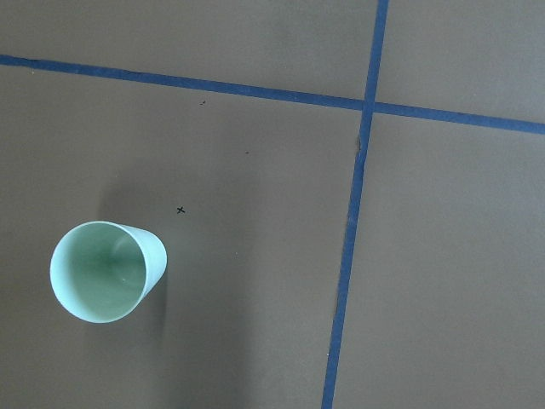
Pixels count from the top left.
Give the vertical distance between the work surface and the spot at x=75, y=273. approximately 5.6cm
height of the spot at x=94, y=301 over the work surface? approximately 5.6cm
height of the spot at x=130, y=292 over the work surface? approximately 1.8cm
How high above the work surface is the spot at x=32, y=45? approximately 0.0cm
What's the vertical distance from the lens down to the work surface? approximately 38.1cm
